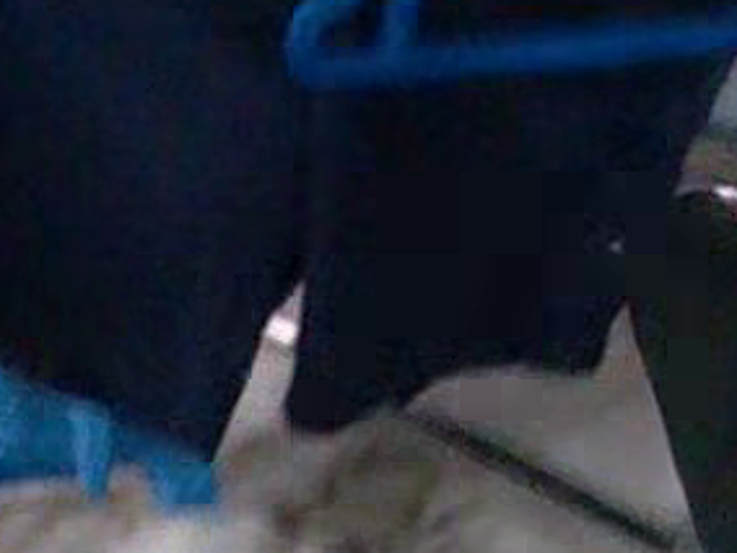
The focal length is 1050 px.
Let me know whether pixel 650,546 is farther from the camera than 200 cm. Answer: no
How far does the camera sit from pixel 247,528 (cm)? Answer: around 101.6 cm
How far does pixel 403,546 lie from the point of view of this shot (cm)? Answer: around 103.7 cm
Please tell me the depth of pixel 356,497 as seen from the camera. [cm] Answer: around 106.7 cm
